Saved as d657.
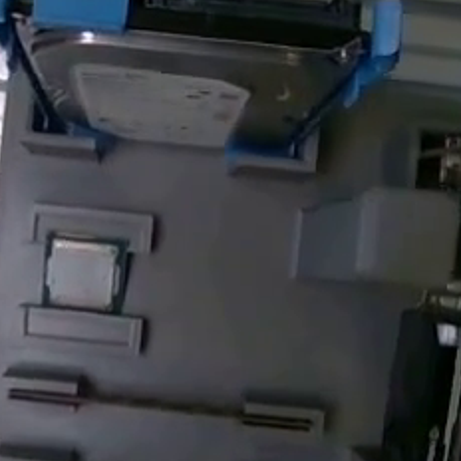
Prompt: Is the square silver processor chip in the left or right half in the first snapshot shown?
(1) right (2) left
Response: 2

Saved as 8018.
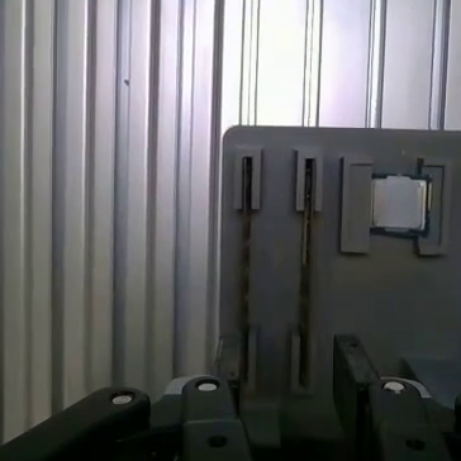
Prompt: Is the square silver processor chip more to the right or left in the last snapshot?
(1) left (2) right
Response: 2

